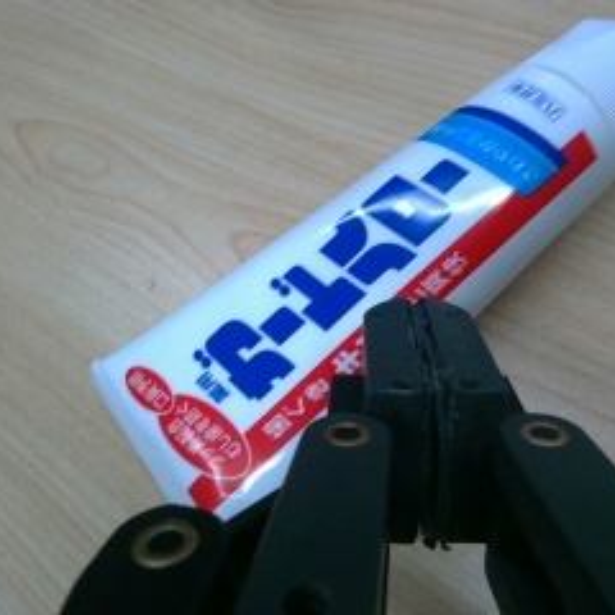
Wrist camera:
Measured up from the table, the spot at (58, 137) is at 0 mm.
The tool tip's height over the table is 27 mm.
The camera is 130 mm above the table.
